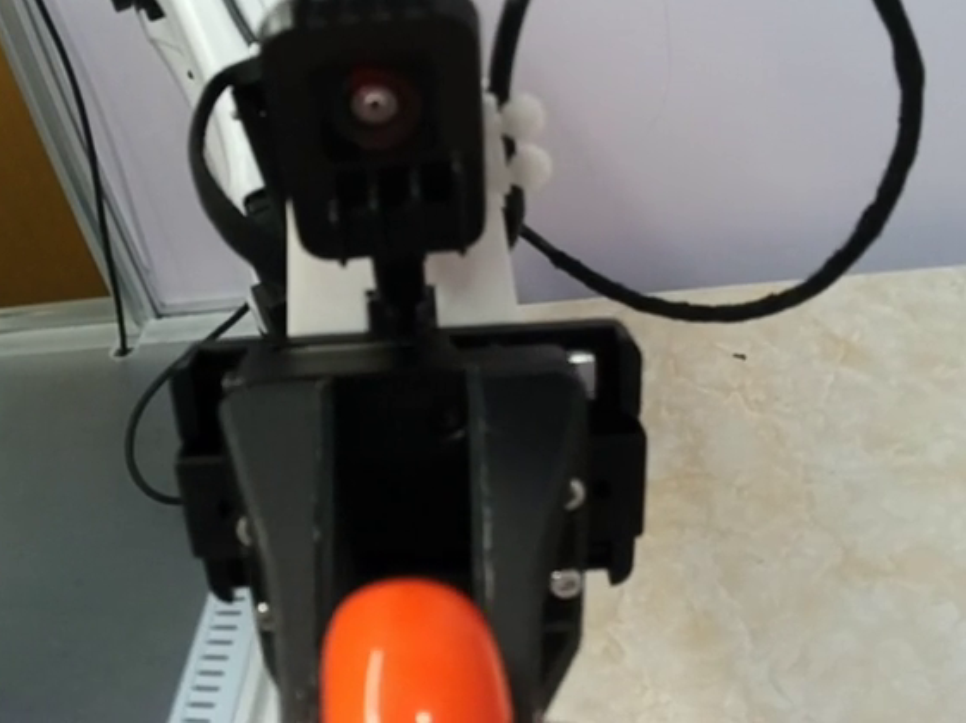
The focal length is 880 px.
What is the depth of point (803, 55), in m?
0.621
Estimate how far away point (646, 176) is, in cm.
70.1
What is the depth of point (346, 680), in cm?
9.6
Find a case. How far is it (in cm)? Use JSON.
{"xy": [415, 655], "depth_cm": 9.5}
